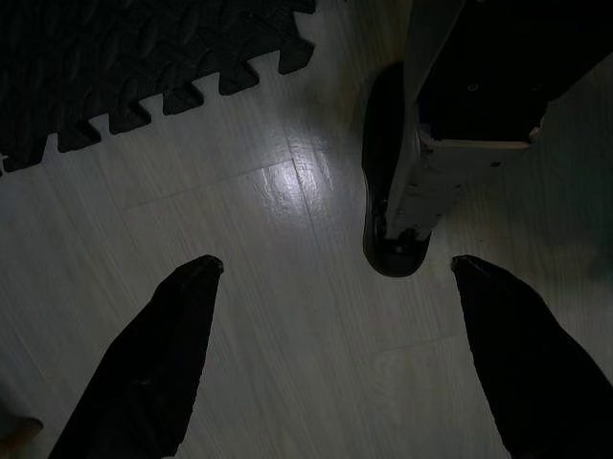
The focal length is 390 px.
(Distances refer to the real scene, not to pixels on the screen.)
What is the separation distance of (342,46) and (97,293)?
420 mm

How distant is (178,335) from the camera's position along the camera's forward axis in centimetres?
7.6

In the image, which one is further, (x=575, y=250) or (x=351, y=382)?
(x=351, y=382)

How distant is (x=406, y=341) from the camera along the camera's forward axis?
49.9 cm

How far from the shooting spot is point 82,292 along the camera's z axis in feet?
1.642

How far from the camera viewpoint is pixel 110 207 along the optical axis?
0.460 m

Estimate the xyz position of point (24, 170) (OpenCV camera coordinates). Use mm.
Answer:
(-342, -71, 456)

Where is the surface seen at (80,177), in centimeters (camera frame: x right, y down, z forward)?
(-27.0, -6.2, 44.8)

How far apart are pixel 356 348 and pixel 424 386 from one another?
0.355ft

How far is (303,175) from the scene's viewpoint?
0.437 metres

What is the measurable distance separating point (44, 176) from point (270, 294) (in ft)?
0.986

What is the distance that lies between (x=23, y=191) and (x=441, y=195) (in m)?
0.485

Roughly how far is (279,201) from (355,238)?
0.329 feet

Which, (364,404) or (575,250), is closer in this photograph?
(575,250)

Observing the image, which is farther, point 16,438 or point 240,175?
point 16,438

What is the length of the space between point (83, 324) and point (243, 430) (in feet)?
0.873

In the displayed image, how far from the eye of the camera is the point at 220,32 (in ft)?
1.148

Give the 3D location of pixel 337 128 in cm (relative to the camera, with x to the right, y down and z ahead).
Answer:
(2.5, -10.8, 41.4)

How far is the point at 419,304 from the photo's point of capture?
0.483 meters

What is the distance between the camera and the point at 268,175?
1.436ft

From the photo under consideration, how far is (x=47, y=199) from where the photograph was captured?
1.517 ft
